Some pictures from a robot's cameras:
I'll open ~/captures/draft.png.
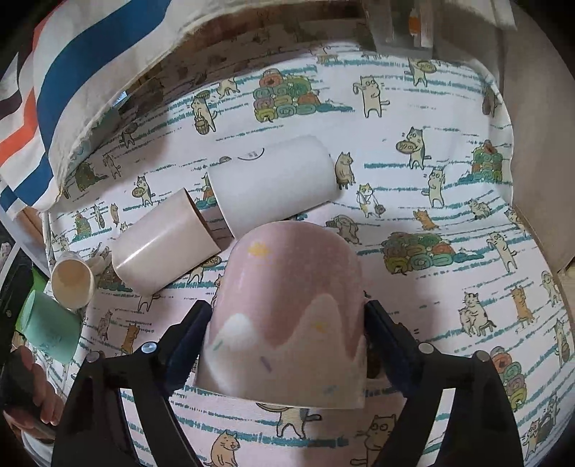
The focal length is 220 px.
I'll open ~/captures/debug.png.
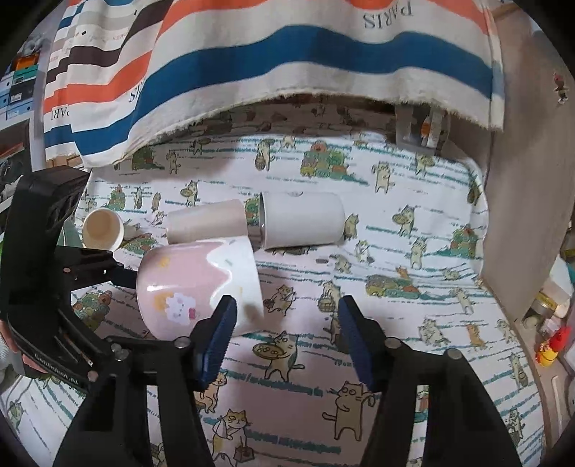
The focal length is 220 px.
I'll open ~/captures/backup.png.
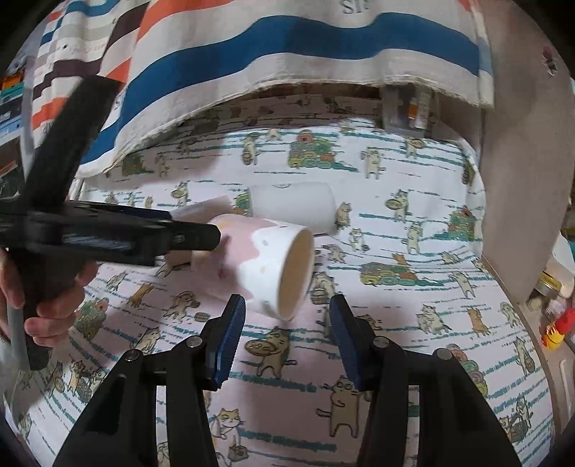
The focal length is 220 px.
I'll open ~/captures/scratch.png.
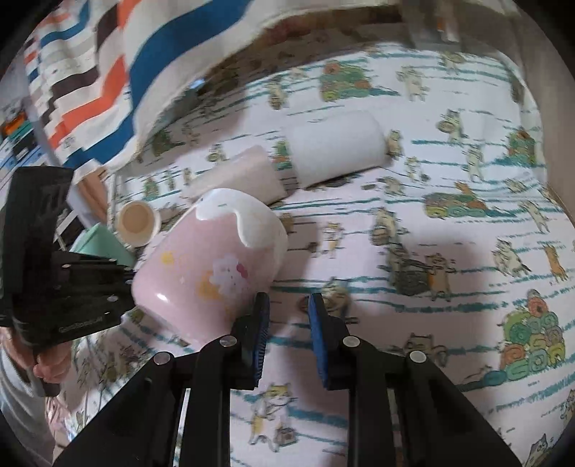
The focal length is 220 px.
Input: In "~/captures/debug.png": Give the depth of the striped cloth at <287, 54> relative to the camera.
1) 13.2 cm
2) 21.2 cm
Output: 2) 21.2 cm
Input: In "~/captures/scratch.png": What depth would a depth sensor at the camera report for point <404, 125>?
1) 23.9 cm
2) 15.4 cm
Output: 1) 23.9 cm
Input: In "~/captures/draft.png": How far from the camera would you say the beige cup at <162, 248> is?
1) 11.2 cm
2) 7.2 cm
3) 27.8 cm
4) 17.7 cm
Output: 4) 17.7 cm
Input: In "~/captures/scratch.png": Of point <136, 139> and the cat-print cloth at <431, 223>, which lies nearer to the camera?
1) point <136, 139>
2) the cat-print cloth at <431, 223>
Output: 2) the cat-print cloth at <431, 223>
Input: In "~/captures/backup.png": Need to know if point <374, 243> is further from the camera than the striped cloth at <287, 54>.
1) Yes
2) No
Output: 1) Yes
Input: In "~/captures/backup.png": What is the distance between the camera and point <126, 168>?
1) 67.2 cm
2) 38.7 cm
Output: 2) 38.7 cm
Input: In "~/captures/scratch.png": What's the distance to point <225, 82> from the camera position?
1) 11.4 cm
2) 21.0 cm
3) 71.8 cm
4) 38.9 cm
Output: 4) 38.9 cm
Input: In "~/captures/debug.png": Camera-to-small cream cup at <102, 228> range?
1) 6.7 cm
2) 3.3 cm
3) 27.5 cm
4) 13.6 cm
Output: 3) 27.5 cm
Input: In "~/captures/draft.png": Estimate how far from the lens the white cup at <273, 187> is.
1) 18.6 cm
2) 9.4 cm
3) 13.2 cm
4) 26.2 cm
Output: 1) 18.6 cm
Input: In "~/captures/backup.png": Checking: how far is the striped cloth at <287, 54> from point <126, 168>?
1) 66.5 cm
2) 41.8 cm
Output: 2) 41.8 cm
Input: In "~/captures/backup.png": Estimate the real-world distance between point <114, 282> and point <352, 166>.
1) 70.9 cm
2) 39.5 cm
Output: 2) 39.5 cm
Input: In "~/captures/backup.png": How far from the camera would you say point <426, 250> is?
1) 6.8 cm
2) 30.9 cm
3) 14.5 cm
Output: 2) 30.9 cm
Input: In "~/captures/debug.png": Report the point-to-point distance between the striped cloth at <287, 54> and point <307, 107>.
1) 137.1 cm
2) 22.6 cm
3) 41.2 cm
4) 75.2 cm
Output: 2) 22.6 cm
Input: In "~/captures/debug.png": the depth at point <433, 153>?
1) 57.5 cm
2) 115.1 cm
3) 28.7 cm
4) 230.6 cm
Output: 3) 28.7 cm
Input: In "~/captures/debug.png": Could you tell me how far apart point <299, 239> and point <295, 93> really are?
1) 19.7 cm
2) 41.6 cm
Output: 1) 19.7 cm
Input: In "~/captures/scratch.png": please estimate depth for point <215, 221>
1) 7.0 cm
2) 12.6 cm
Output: 2) 12.6 cm
